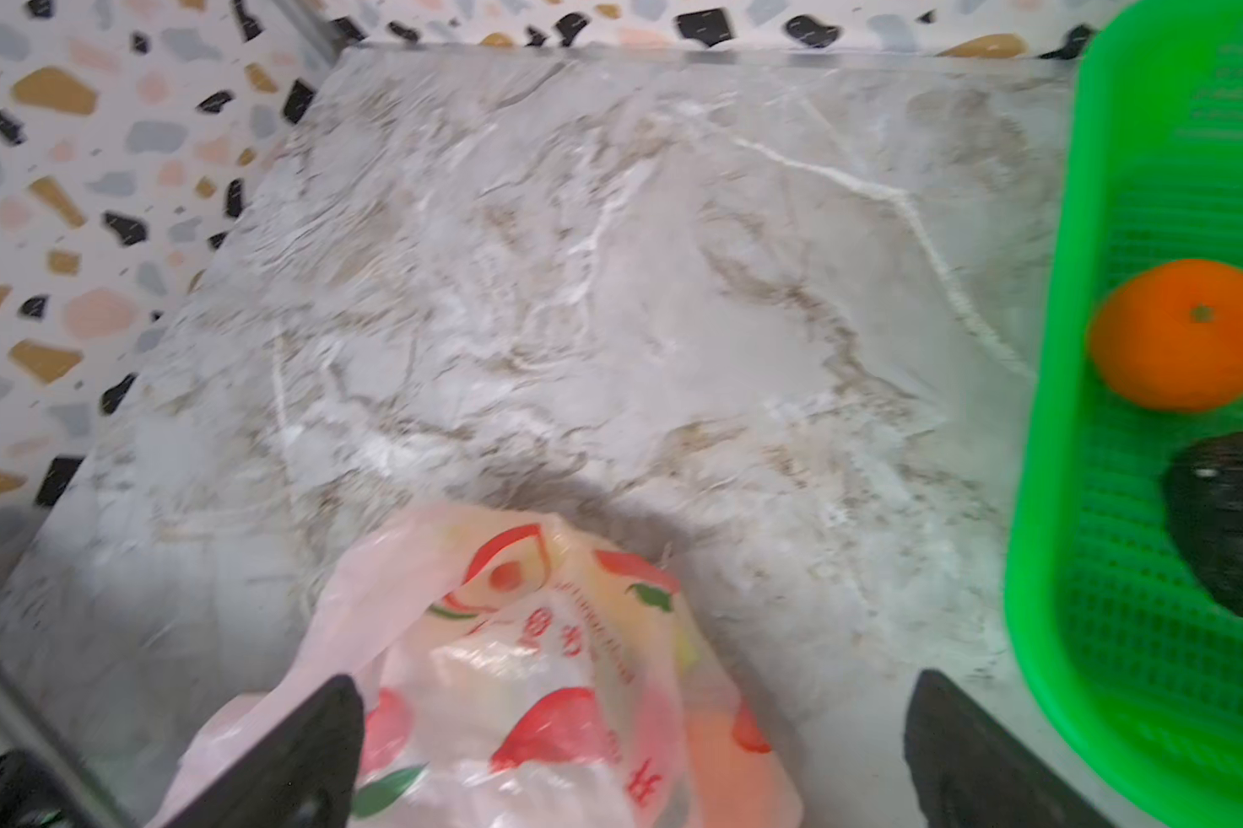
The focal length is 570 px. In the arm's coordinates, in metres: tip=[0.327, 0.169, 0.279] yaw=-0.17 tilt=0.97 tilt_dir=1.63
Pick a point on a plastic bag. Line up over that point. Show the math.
Plastic bag: pixel (567, 754)
Spot straight below the gripper: (780, 693)
Offset right in the image ≈ -0.074 m
Offset up in the image ≈ -0.021 m
Image right, in the arm's axes = (cos(yaw), sin(yaw)) = (cos(-0.17), sin(-0.17)) = (0.986, -0.169)
Image up, in the arm's axes = (-sin(yaw), cos(yaw)) = (0.169, 0.986)
Move = offset right · image right + offset up · image up = -0.074 · (0.986, -0.169) + (-0.021) · (0.169, 0.986) = (-0.077, -0.008) m
New position = tip + move = (0.327, 0.169) + (-0.077, -0.008) = (0.250, 0.161) m
Length of the move = √((-0.077)² + (-0.008)²) = 0.077 m
Lined up already (within 0.02 m)? 0.077 ≥ 0.02, so no
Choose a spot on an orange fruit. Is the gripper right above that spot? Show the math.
Orange fruit: pixel (1191, 332)
Spot straight below the gripper: (780, 693)
Offset right in the image ≈ 0.214 m
Offset up in the image ≈ 0.147 m
Image right, in the arm's axes = (cos(yaw), sin(yaw)) = (cos(-0.17), sin(-0.17)) = (0.986, -0.169)
Image up, in the arm's axes = (-sin(yaw), cos(yaw)) = (0.169, 0.986)
Move = offset right · image right + offset up · image up = 0.214 · (0.986, -0.169) + 0.147 · (0.169, 0.986) = (0.236, 0.109) m
New position = tip + move = (0.327, 0.169) + (0.236, 0.109) = (0.563, 0.278) m
Length of the move = √(0.236² + 0.109²) = 0.260 m
Lined up (within 0.02 m)? 0.260 ≥ 0.02, so no
